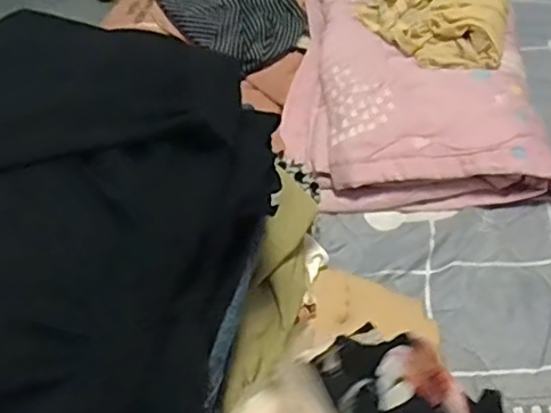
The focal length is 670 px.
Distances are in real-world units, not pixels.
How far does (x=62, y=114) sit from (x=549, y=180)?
61.6cm

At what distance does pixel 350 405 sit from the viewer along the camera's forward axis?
44.3 centimetres

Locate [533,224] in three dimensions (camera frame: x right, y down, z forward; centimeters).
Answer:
(33.1, 2.3, 82.4)

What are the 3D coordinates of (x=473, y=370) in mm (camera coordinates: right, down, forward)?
(213, 178, 696)

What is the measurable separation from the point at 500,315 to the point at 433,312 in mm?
77

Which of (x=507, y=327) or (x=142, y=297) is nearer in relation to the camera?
(x=142, y=297)

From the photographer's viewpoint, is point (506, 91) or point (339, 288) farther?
point (506, 91)

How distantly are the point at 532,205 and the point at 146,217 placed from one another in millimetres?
573

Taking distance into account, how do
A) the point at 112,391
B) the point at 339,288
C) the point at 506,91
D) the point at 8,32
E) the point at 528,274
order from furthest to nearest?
the point at 506,91, the point at 528,274, the point at 339,288, the point at 8,32, the point at 112,391

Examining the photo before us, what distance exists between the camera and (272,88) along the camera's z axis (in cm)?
93.8

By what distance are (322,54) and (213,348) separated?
1.868ft

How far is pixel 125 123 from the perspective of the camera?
0.450m

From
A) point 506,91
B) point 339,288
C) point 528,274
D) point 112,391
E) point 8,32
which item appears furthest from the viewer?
point 506,91

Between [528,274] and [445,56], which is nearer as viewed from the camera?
[528,274]

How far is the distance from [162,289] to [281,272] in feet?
0.639

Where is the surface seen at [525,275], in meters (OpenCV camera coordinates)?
(0.304, 0.085, 0.780)

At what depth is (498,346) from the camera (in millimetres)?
705

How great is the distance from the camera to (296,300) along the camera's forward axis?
63.0 centimetres

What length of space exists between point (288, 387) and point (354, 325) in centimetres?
20.6

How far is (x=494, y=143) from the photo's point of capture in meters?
0.818

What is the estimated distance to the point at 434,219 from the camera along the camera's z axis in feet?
2.835

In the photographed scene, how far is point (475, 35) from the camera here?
0.902 m

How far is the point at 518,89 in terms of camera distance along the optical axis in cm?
88.4
